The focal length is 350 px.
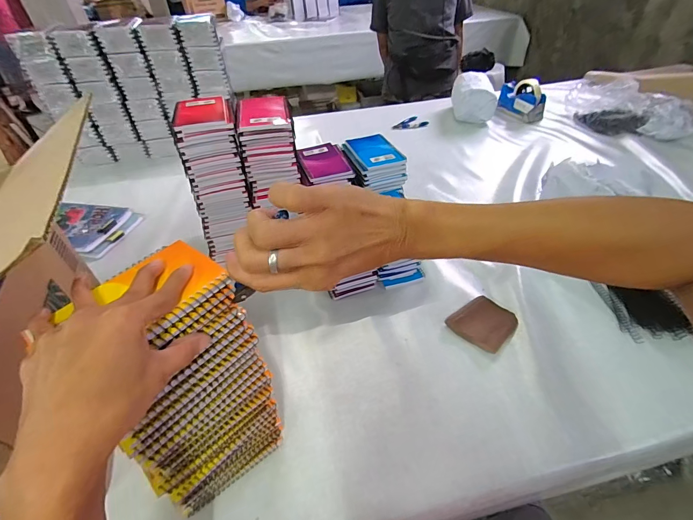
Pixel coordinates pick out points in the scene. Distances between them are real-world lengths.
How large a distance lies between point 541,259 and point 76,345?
325 millimetres

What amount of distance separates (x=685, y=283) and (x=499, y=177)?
2.523ft

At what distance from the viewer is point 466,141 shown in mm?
1182

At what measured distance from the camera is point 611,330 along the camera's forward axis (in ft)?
1.963

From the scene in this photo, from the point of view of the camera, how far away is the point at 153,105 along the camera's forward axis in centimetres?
105.6

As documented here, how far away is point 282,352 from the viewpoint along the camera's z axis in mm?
582

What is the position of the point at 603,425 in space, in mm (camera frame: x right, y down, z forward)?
(350, 226, 483)

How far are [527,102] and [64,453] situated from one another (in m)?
1.453

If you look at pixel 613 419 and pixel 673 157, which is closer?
pixel 613 419

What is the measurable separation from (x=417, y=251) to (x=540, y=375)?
403 millimetres

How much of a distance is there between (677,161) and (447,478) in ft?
4.017

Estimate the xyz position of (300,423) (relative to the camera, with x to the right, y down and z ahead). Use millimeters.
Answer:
(-65, 230, 498)

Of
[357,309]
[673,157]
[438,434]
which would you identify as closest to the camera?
[438,434]

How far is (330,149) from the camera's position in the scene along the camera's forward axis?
747 millimetres

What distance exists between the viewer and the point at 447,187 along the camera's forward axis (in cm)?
93.5

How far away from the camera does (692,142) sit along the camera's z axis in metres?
1.035

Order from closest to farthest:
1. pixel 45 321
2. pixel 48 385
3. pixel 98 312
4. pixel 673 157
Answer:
pixel 48 385
pixel 98 312
pixel 45 321
pixel 673 157

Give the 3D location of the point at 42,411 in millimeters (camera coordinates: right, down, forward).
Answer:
(-164, 82, 190)

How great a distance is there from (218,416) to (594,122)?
4.494ft

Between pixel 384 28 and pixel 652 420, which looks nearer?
pixel 652 420

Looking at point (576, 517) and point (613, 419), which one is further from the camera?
point (576, 517)

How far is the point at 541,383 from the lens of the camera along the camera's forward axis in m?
0.527

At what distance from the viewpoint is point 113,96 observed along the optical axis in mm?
1021
